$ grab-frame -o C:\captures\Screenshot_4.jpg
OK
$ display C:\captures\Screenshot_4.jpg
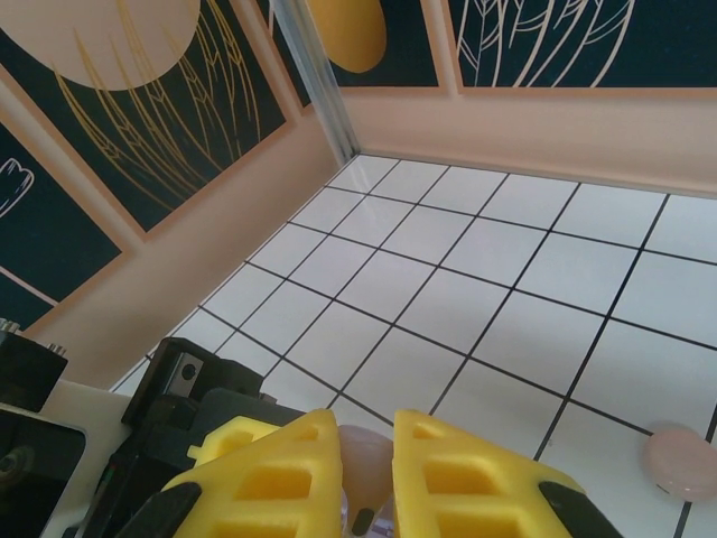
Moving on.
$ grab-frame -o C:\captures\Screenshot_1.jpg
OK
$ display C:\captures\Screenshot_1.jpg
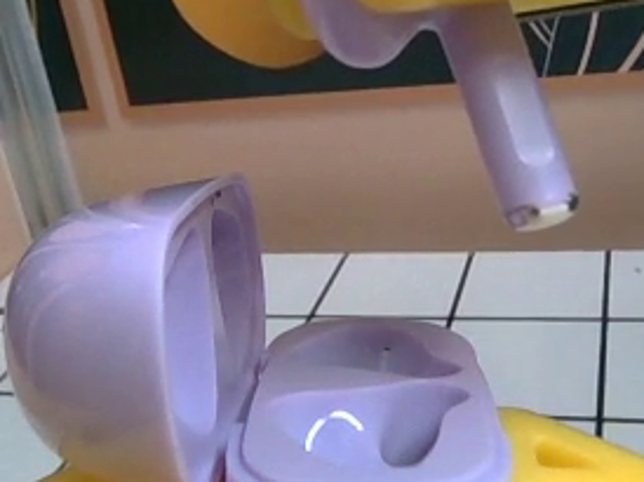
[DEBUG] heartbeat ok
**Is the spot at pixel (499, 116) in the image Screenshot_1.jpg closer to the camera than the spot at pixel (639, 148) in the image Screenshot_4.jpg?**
Yes

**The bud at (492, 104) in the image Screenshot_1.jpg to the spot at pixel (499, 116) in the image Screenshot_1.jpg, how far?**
Approx. 1mm

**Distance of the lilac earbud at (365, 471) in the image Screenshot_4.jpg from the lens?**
Approx. 91mm

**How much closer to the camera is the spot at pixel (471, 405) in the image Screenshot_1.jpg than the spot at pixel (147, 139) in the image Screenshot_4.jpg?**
551mm

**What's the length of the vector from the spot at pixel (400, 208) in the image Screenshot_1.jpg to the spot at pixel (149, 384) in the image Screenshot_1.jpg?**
Approx. 735mm

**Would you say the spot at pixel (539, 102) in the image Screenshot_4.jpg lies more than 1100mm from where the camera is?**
No

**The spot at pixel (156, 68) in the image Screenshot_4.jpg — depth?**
Approx. 606mm

